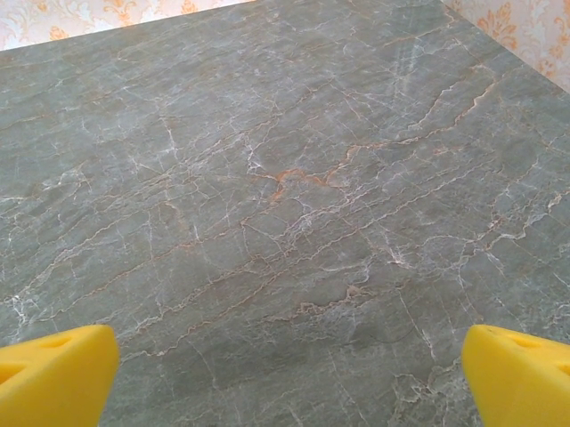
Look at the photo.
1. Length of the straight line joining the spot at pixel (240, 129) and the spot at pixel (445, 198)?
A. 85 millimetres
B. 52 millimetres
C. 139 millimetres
C
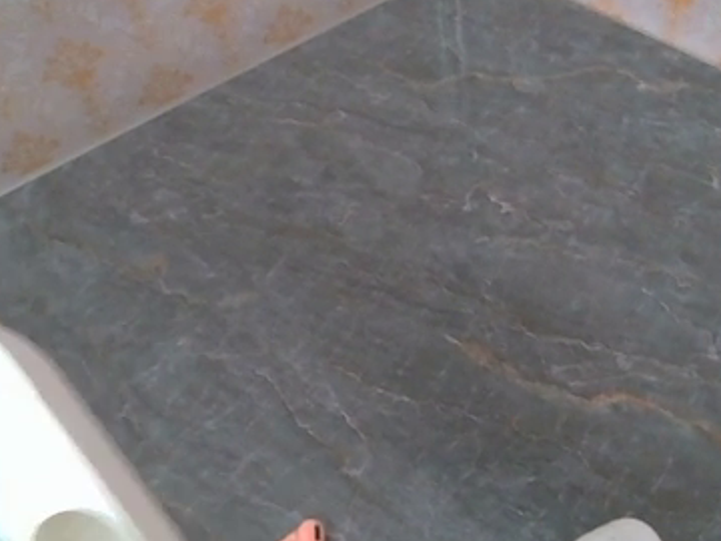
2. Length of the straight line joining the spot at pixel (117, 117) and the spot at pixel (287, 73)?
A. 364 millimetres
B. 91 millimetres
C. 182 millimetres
C
